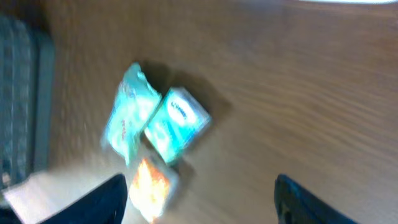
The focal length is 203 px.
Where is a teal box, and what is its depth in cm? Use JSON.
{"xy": [177, 124], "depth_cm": 23.3}
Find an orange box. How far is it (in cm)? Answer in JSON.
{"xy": [151, 183], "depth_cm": 26.1}
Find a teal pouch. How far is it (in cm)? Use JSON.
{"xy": [127, 115], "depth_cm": 25.6}
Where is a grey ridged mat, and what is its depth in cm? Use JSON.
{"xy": [18, 93], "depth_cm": 36.9}
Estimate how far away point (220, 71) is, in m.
0.23
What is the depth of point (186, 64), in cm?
25.3
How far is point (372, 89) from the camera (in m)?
0.16
